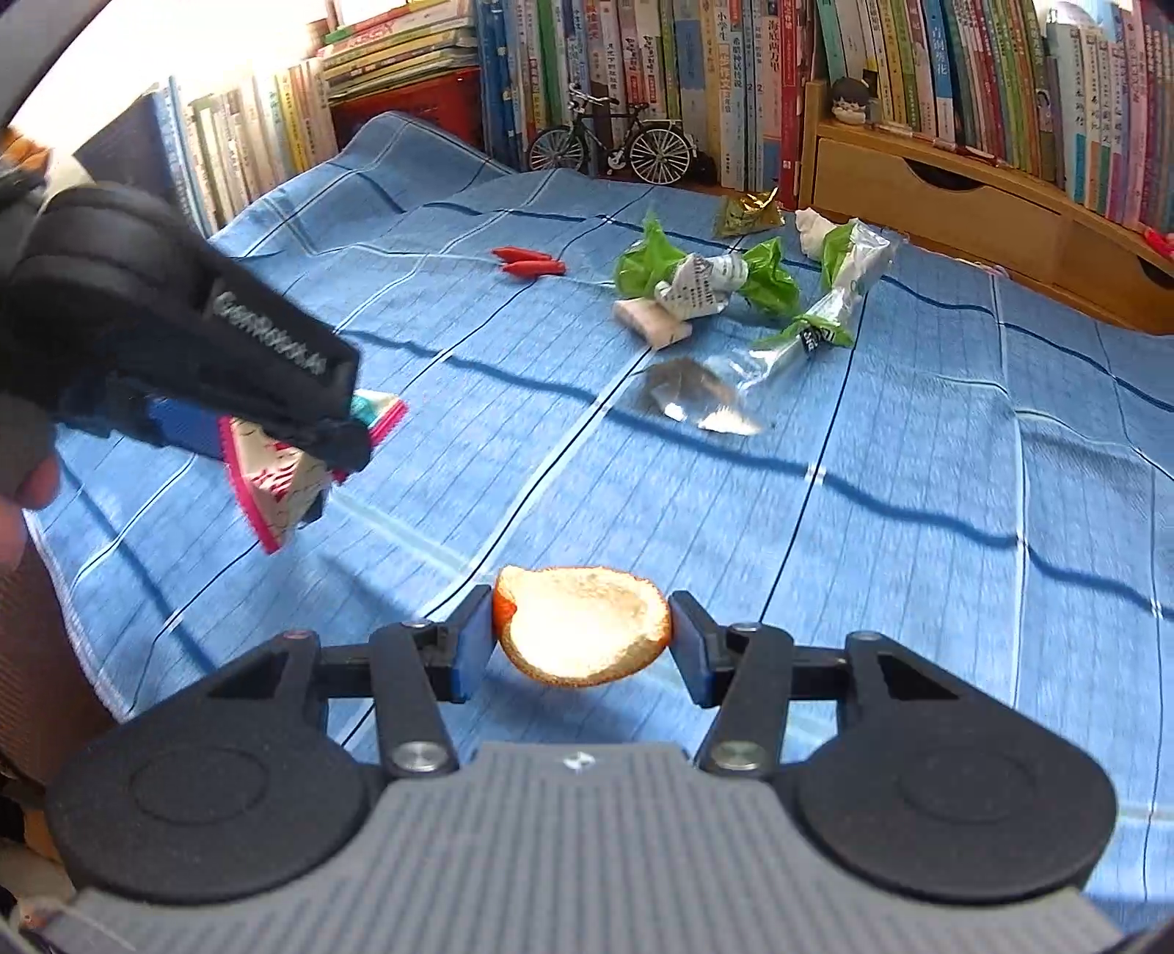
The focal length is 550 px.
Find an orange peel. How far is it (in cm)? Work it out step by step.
Location: (584, 635)
Edge pixels: (494, 626), (670, 627)
Apparent size = √((670 - 494)² + (627 - 626)²) = 176 px
Actual size ≈ 4.0 cm
Distance = focal length × actual size / apparent size = 550 × 4.0 / 176 = 12.5 cm
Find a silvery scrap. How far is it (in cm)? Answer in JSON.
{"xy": [694, 393], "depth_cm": 26.0}
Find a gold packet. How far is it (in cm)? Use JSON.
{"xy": [749, 210], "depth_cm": 38.2}
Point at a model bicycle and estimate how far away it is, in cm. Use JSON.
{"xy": [613, 144], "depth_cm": 50.8}
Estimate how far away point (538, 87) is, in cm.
48.6
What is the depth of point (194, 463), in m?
0.281
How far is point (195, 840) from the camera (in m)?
0.034
